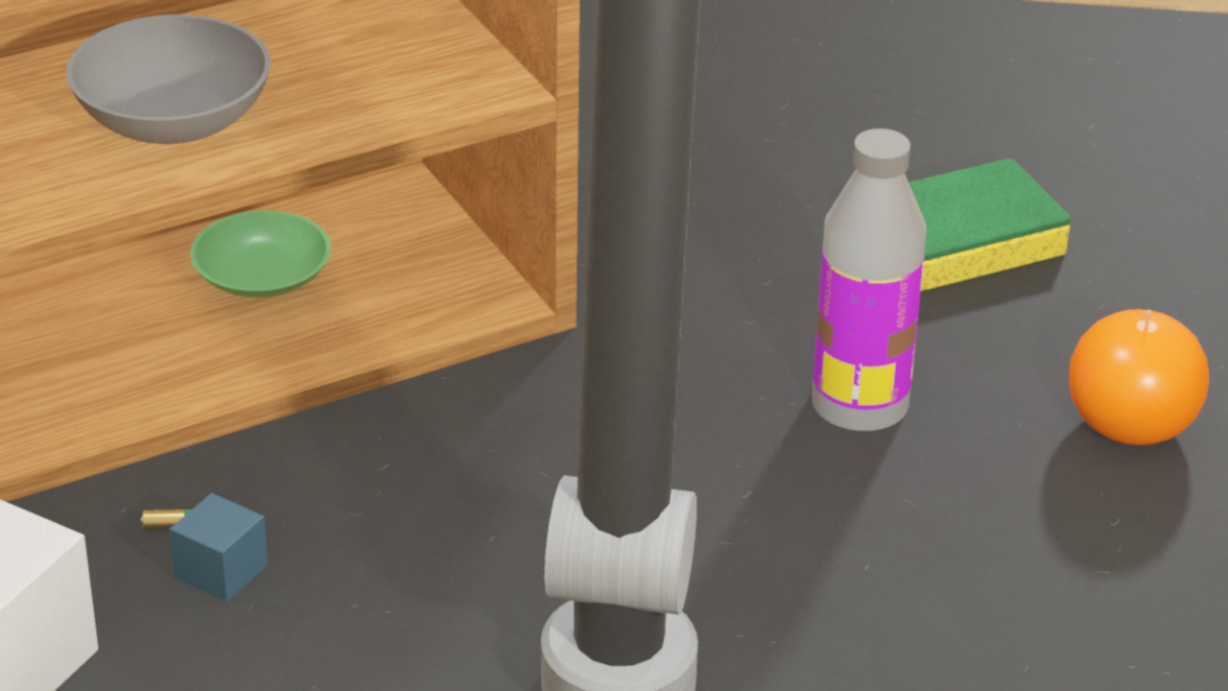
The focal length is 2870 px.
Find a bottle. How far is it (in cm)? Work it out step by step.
Location: (869, 290)
Edge pixels: (820, 275), (920, 283)
Span in the image = √((920 - 820)² + (283 - 275)²) = 100 px
True span ≈ 5.6 cm
Distance from the camera = focal length × true span / span in the image = 2870 × 5.6 / 100 = 160.7 cm
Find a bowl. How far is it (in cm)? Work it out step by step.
Location: (169, 77)
Edge pixels: (67, 79), (266, 79)
Span in the image = 266 - 67 = 199 px
True span ≈ 10.8 cm
Distance from the camera = focal length × true span / span in the image = 2870 × 10.8 / 199 = 155.8 cm
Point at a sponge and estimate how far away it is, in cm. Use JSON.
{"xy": [986, 222], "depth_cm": 176.2}
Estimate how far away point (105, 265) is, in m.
1.736
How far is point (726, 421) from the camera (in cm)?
164.7
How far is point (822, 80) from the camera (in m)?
1.947
